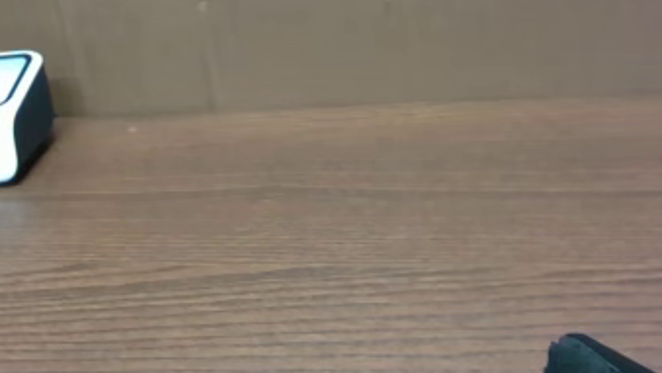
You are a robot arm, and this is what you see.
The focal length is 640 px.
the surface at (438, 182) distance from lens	50 centimeters
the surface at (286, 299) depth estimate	39 centimeters
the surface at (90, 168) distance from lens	55 centimeters
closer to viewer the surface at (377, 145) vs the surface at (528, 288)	the surface at (528, 288)
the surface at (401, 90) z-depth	62 centimeters
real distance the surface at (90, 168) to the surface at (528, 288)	37 centimeters
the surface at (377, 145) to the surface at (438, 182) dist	8 centimeters
